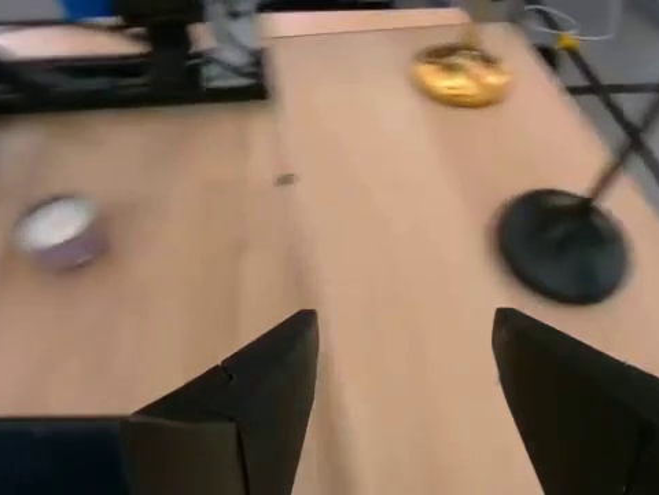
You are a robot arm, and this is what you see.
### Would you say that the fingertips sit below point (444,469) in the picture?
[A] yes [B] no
B

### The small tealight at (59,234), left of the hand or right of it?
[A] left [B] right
A

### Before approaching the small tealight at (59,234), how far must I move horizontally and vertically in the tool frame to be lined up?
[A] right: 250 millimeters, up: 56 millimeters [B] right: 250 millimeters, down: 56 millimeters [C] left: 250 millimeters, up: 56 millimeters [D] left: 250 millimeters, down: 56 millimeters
D

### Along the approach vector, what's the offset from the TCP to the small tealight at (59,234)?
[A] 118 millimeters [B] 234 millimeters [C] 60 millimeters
B

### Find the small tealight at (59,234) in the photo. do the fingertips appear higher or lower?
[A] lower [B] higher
A

